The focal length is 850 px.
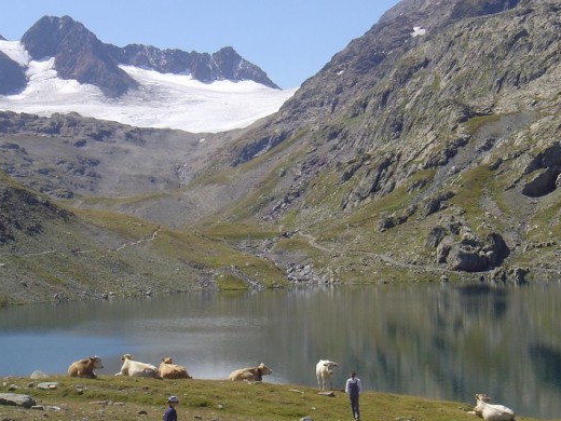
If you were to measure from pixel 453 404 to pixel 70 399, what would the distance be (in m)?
29.0

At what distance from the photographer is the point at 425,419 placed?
4970 cm

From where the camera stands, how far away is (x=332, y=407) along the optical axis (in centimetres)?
4975

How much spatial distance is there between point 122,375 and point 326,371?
14108 mm

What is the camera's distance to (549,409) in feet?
230

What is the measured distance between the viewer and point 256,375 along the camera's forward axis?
59513mm

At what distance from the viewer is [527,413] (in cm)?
6738

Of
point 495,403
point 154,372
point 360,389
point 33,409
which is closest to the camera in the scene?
point 33,409

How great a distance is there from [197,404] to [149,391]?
3.53 metres

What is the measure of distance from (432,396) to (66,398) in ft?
137

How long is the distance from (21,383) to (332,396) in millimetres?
19131

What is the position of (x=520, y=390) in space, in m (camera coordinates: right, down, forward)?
(22.07, 16.55, 78.21)

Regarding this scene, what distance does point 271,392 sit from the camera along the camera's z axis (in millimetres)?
52401

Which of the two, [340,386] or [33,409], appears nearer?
[33,409]

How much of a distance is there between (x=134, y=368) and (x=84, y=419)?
17535mm

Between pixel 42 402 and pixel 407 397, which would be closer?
pixel 42 402

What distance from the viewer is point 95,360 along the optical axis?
175 feet

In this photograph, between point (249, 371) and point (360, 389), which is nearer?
point (360, 389)

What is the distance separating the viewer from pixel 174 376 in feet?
177

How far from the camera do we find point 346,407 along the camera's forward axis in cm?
5032

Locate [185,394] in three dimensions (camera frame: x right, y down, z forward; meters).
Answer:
(-5.30, 10.22, 46.99)

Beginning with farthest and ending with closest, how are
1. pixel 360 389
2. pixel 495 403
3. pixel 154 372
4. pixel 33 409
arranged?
1. pixel 495 403
2. pixel 154 372
3. pixel 360 389
4. pixel 33 409

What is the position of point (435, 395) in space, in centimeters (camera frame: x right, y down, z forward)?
(1418, 1699, 7788)
